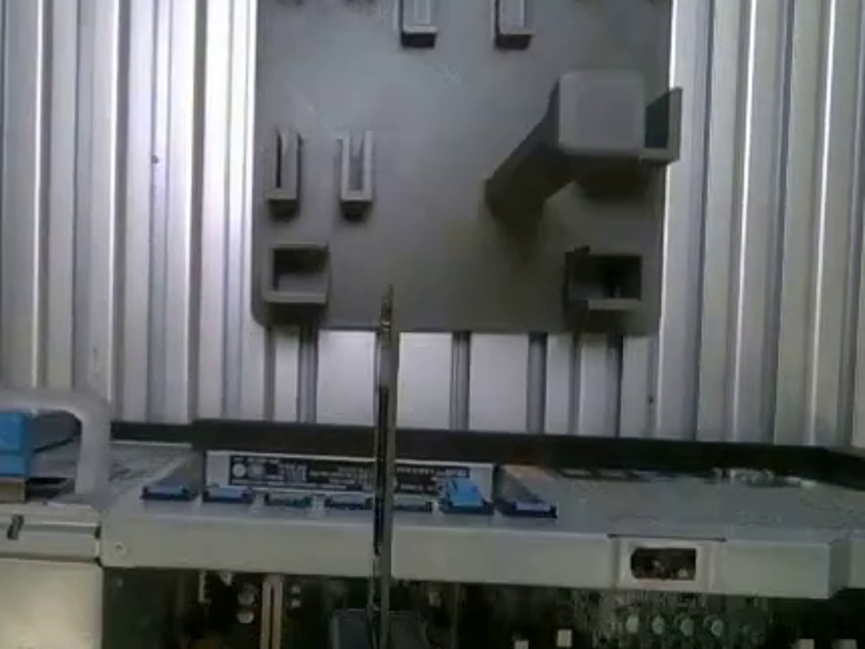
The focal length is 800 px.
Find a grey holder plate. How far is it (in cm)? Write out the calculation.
Position in the image: (404, 93)
Endpoints: (257, 106), (678, 117)
Size in pixels = sqrt((678 - 257)^2 + (117 - 106)^2) = 421 px
Physical size ≈ 20.1 cm
Distance = focal length * physical size / size in pixels = 800 * 20.1 / 421 = 38.2 cm
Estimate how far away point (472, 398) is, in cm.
40.9
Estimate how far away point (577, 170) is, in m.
0.283
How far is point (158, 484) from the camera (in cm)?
27.2
